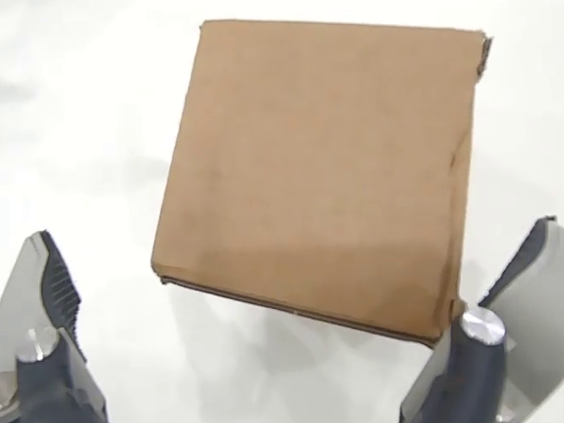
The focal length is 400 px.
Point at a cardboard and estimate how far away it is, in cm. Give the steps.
Pixel: (316, 193)
Edges: (173, 157), (467, 188)
Size in pixels = sqrt((467 - 173)^2 + (188 - 157)^2) = 296 px
Actual size: about 7.7 cm
Depth = focal length * actual size / size in pixels = 400 * 7.7 / 296 = 10.4 cm
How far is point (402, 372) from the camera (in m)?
0.169
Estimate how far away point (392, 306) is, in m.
0.095
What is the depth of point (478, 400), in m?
0.065
